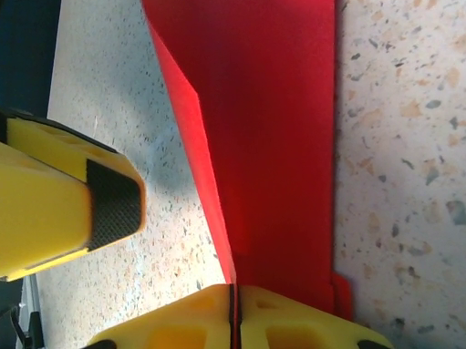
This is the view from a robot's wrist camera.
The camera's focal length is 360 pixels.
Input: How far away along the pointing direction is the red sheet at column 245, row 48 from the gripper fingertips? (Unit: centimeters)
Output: 5.2 cm
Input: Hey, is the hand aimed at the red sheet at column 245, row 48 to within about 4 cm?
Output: no
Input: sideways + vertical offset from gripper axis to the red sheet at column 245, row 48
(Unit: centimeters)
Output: right by 0.3 cm and up by 5.7 cm
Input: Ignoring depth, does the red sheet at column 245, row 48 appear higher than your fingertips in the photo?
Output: yes
